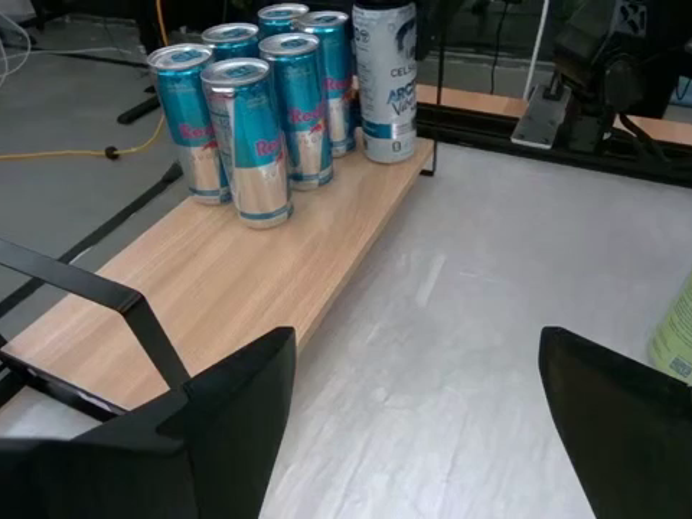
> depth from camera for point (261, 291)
35.8 cm
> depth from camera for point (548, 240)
45.5 cm
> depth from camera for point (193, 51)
39.0 cm
